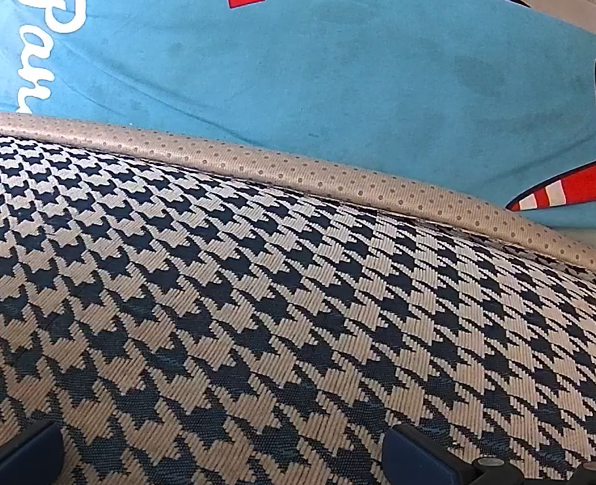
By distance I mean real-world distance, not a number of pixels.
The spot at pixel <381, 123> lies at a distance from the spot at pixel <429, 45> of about 3.0in.
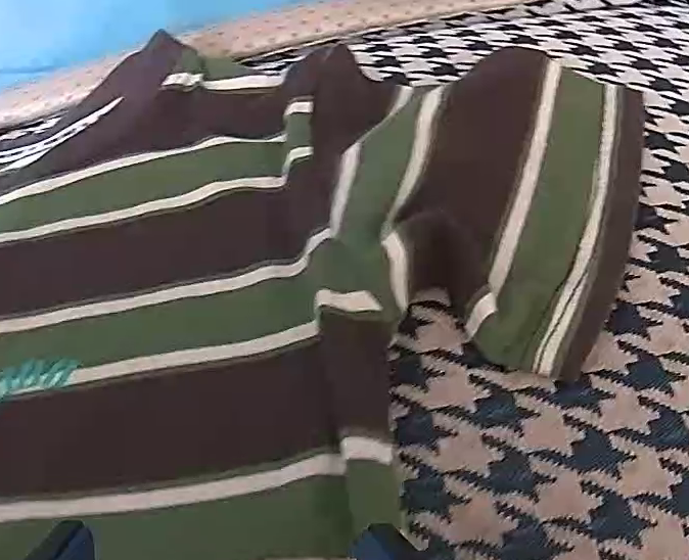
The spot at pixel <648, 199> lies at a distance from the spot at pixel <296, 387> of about 6.1in.
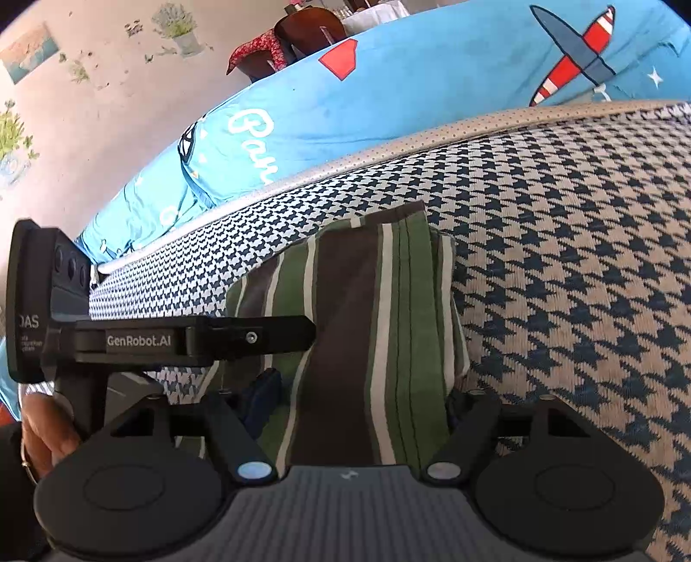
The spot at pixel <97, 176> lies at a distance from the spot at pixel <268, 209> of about 55.5in.
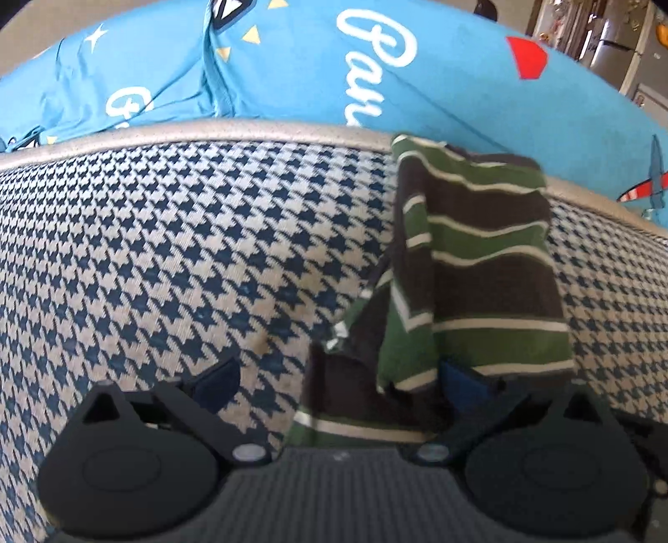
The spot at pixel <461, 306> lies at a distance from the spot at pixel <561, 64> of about 13.5in.
